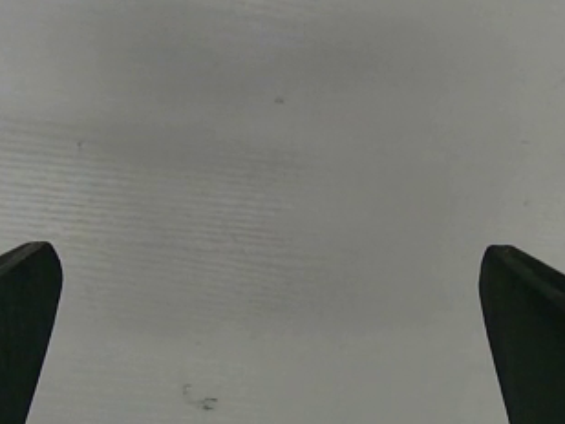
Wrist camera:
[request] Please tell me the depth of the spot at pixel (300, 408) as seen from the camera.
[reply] 30.8cm
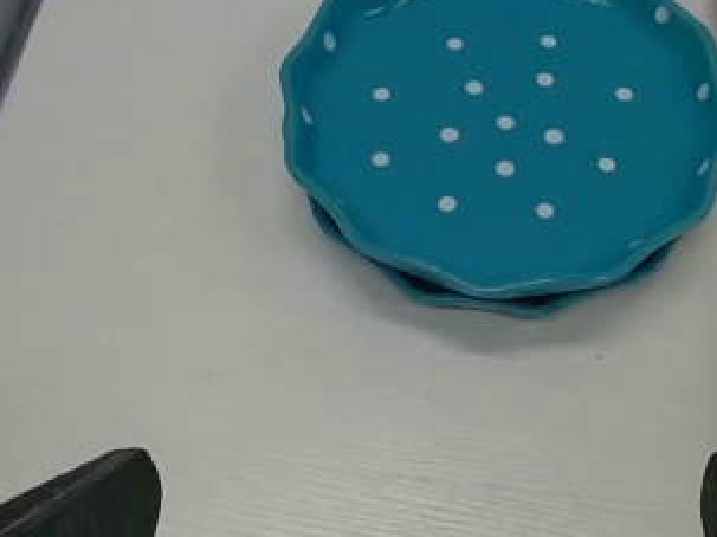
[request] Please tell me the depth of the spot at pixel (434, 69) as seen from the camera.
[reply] 42.3cm
